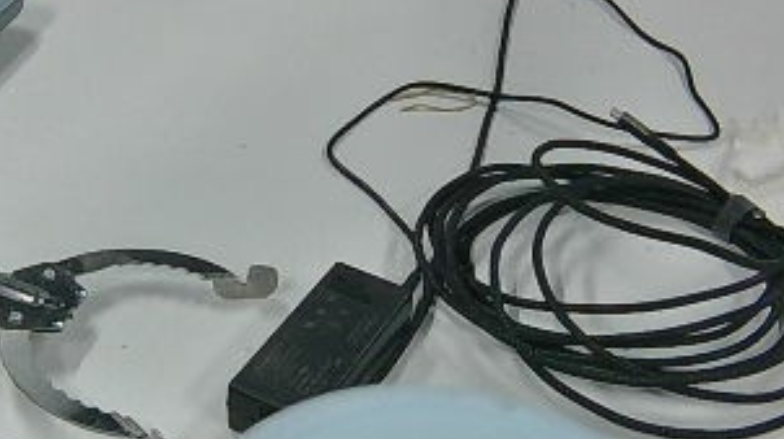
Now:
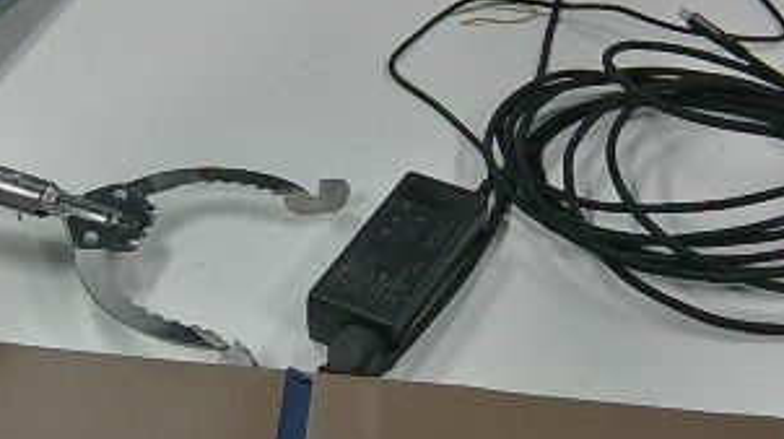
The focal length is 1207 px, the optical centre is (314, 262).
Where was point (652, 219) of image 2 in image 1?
[574, 319]
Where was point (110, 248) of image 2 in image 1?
[34, 329]
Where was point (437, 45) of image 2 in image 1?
[375, 131]
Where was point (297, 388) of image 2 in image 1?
out of view
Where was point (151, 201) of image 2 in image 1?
[80, 281]
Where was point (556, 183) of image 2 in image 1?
[483, 277]
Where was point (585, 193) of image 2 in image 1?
[510, 289]
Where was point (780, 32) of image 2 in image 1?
[711, 131]
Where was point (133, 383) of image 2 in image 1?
out of view
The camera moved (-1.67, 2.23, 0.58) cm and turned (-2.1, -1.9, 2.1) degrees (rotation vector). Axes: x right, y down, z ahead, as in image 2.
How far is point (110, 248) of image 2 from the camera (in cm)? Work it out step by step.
Same point in image 1: (34, 329)
Lens distortion: small
Corrected for the turn = (34, 329) rotated by (2.1, 1.9, -2.1) degrees = (78, 294)
Parallax in y = 294 - 248 = 46 px
Pixels from centre = 294 - 262 = 32 px
Depth = (focal length * move down - pixels from centre * move ahead) / parallax = (1207 * 2.23 - 32 * 0.58) / 46 = (2691.61 - 18.56) / 46 = 2673.05 / 46 = 58.1 cm
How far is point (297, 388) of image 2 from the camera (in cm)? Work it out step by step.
Same point in image 1: out of view, so can't triangulate
Depth by eye ~ 43.9 cm
